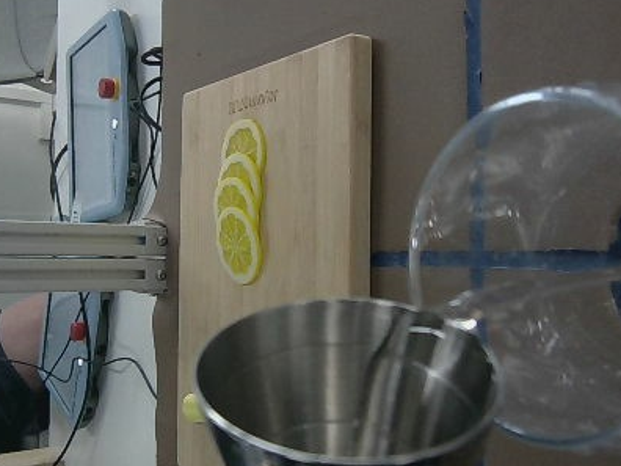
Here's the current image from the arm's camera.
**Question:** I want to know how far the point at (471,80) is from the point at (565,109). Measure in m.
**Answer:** 0.267 m.

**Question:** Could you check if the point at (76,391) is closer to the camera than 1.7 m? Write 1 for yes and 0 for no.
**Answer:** 1

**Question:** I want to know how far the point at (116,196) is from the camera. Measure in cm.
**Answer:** 100.3 cm.

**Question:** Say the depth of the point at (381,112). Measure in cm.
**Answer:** 45.7 cm.

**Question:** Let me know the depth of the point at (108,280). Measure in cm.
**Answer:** 65.7 cm.

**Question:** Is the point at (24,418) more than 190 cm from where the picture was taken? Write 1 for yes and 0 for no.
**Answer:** 0

